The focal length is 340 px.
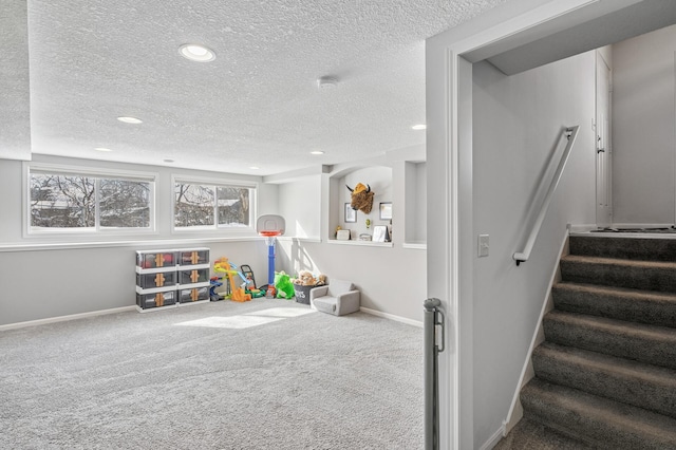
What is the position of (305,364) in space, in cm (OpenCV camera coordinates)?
(-31, 133, 324)

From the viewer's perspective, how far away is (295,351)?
3590mm

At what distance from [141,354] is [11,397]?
101cm

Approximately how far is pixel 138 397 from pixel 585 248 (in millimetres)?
3844

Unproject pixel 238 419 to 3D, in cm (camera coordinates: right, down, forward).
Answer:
(-68, 133, 234)

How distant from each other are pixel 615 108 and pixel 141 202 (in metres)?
6.82

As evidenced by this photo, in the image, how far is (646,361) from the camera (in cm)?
208

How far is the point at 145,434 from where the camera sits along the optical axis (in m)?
2.18

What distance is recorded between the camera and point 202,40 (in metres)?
1.77

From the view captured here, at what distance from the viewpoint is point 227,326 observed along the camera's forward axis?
14.5ft

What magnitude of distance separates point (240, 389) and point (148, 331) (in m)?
2.18

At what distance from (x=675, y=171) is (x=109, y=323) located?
6.92 meters

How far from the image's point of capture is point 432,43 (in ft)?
5.74

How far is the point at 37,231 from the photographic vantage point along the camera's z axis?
4.77 m

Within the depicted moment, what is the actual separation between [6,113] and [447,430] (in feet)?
11.9

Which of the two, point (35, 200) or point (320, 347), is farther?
point (35, 200)

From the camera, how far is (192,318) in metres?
4.84

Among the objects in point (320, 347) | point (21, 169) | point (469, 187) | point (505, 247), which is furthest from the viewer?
point (21, 169)

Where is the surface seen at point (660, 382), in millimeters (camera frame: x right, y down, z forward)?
(1766, 864, 1874)

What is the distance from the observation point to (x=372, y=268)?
511cm

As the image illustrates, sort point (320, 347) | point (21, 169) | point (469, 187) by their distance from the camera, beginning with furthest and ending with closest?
point (21, 169)
point (320, 347)
point (469, 187)

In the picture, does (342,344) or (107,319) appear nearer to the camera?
(342,344)

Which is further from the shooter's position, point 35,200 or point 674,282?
point 35,200
